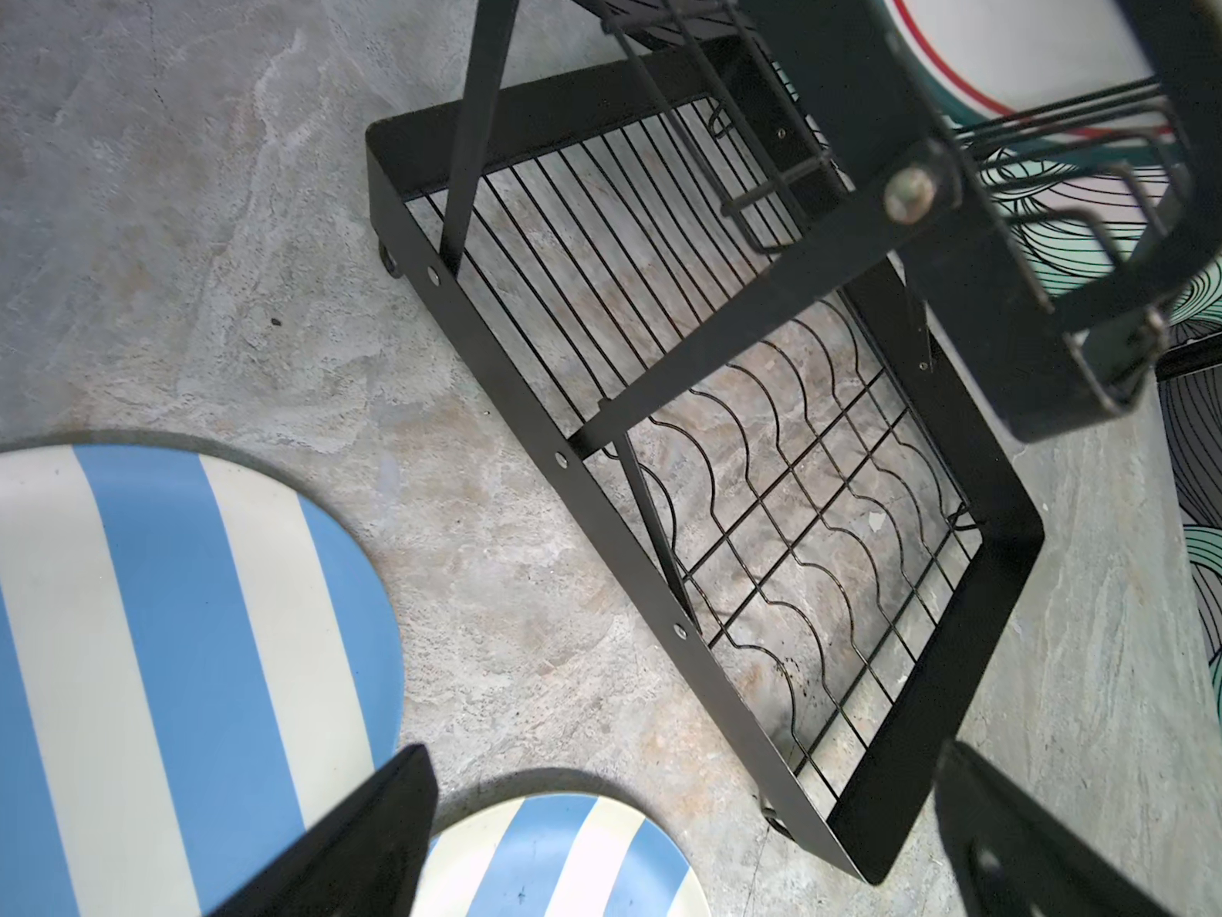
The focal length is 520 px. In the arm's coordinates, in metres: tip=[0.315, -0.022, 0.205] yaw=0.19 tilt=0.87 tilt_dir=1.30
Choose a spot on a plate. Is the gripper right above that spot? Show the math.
Plate: at (565, 854)
Where the gripper would land: (507, 672)
Gap right in the picture ≈ 0.035 m
Gap up in the picture ≈ -0.080 m
Picture right, in the arm's axes = (cos(yaw), sin(yaw)) = (cos(0.19), sin(0.19)) = (0.982, 0.189)
Picture up, in the arm's axes = (-sin(yaw), cos(yaw)) = (-0.189, 0.982)
Move = gap right × picture right + gap up × picture up = 0.035 × (0.982, 0.189) + (-0.080) × (-0.189, 0.982) = (0.049, -0.072) m
Target = tip + move = (0.315, -0.022) + (0.049, -0.072) = (0.364, -0.094) m
Distance to move = √(0.049² + (-0.072)²) = 0.087 m
Lined up (within 0.02 m)? 0.087 ≥ 0.02, so no
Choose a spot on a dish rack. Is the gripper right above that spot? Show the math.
Dish rack: at (657, 227)
Where the gripper would land: (507, 672)
Gap right in the picture ≈ 0.072 m
Gap up in the picture ≈ 0.262 m
Picture right, in the arm's axes = (cos(yaw), sin(yaw)) = (cos(0.19), sin(0.19)) = (0.982, 0.189)
Picture up, in the arm's axes = (-sin(yaw), cos(yaw)) = (-0.189, 0.982)
Move = gap right × picture right + gap up × picture up = 0.072 × (0.982, 0.189) + 0.262 × (-0.189, 0.982) = (0.021, 0.271) m
Target = tip + move = (0.315, -0.022) + (0.021, 0.271) = (0.336, 0.249) m
Distance to move = √(0.021² + 0.271²) = 0.272 m
Lined up (within 0.02 m)? 0.272 ≥ 0.02, so no
